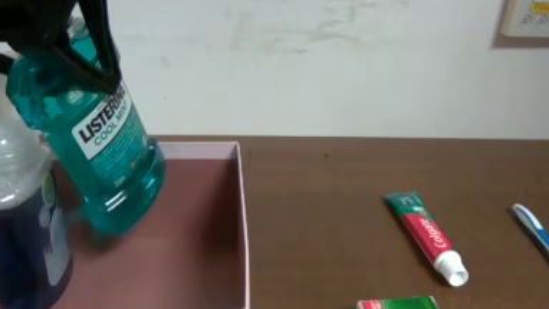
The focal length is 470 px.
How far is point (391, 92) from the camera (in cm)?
61.6
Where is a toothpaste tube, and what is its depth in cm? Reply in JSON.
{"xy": [407, 204], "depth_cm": 45.9}
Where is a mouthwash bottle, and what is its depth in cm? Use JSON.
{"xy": [88, 121], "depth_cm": 26.5}
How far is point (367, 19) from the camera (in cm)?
56.8
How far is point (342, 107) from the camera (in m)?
0.622
